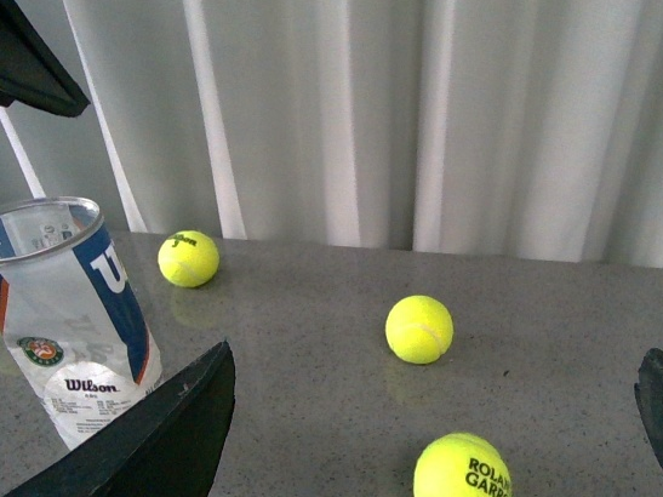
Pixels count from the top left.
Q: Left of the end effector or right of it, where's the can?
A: left
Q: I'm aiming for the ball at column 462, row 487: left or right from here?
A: right
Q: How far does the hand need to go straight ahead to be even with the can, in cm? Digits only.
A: 14.9
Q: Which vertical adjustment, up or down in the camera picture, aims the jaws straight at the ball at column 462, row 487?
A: down
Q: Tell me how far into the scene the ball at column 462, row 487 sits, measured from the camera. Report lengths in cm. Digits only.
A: 31.3
